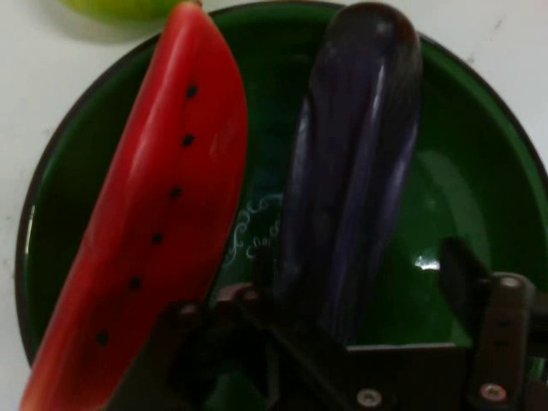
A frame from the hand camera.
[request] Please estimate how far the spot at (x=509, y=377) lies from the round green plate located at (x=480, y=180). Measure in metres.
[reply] 0.143
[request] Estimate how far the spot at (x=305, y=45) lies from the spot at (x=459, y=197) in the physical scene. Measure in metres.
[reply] 0.096
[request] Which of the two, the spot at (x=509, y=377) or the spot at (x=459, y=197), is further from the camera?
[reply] spot at (x=459, y=197)
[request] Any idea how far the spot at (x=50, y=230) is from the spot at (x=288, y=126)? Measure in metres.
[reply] 0.114
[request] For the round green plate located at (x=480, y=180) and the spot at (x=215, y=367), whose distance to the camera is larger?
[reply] round green plate located at (x=480, y=180)
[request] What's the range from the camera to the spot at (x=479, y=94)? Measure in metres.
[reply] 0.215
